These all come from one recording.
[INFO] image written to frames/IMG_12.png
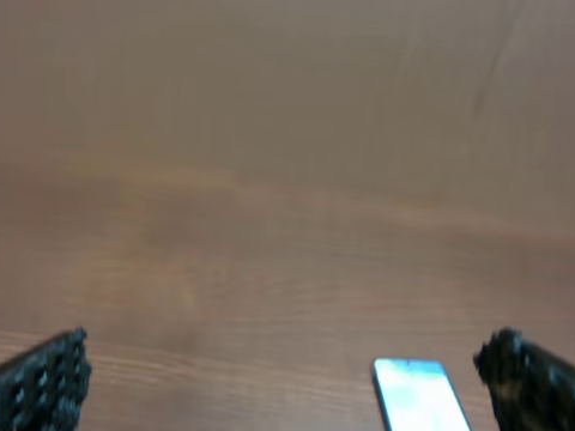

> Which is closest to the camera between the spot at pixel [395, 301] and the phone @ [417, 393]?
the phone @ [417, 393]
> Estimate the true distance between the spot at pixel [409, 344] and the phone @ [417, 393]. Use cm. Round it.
6 cm
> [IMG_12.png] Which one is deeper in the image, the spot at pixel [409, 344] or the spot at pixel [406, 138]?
the spot at pixel [406, 138]
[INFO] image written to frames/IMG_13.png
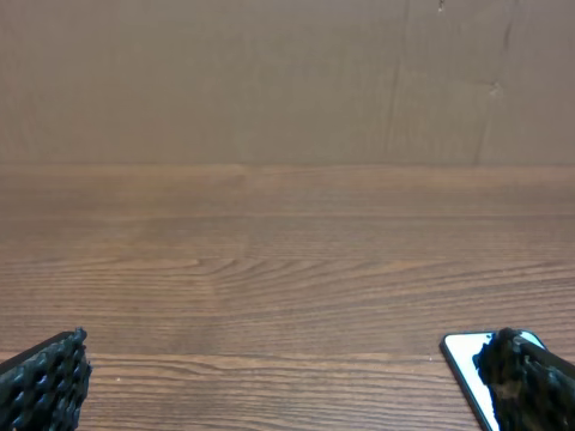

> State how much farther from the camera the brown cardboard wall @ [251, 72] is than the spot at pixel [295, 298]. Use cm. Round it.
20 cm
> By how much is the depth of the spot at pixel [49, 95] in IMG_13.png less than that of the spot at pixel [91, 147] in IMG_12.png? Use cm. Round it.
10 cm
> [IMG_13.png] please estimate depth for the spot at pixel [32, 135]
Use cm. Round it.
59 cm
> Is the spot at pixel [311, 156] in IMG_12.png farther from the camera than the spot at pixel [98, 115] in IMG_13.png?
yes
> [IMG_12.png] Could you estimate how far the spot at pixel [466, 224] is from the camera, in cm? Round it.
66 cm
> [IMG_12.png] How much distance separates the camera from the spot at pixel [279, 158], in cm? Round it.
67 cm
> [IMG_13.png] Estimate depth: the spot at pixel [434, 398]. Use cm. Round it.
27 cm
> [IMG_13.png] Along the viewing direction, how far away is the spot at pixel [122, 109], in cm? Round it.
57 cm
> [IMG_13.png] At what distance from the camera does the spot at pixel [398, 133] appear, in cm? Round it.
60 cm
